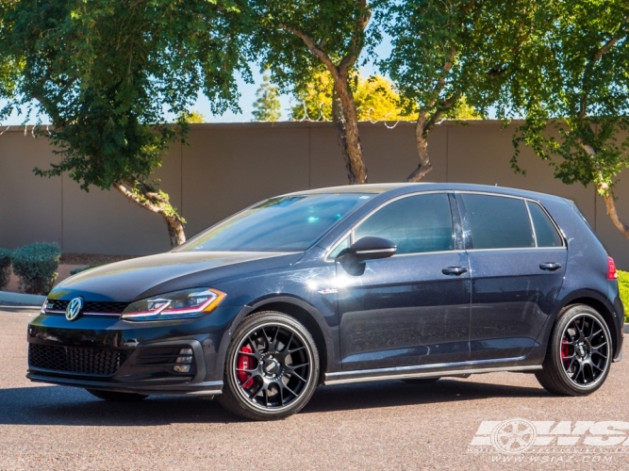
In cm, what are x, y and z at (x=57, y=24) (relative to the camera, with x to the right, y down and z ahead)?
(-445, -366, 1834)

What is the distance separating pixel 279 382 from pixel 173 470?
5.17 ft

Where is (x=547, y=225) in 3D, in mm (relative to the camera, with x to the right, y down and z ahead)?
(1920, -82, 8727)

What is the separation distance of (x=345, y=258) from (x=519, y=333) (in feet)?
5.36

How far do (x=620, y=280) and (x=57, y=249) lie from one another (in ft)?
33.9

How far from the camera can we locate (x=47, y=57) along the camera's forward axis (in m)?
20.3

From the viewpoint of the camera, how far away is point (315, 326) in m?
7.30

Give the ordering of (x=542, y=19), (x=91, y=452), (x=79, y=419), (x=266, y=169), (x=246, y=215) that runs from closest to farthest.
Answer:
(x=91, y=452) < (x=79, y=419) < (x=246, y=215) < (x=542, y=19) < (x=266, y=169)

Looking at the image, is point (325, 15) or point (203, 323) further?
point (325, 15)

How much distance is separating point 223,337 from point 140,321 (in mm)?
540

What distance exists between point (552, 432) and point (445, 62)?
12636 mm

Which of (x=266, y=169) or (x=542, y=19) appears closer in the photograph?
(x=542, y=19)

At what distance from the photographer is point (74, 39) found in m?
18.6

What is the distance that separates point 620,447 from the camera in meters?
6.48

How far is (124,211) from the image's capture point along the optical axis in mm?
26372

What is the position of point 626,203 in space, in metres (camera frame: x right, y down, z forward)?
(6.53, -0.68, 22.15)

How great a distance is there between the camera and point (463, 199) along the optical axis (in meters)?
8.29

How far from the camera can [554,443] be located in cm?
660

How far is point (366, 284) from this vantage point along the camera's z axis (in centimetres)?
747

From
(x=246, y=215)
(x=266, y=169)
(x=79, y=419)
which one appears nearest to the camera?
(x=79, y=419)

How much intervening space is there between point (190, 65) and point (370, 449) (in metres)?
13.4

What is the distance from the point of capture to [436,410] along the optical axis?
25.6ft
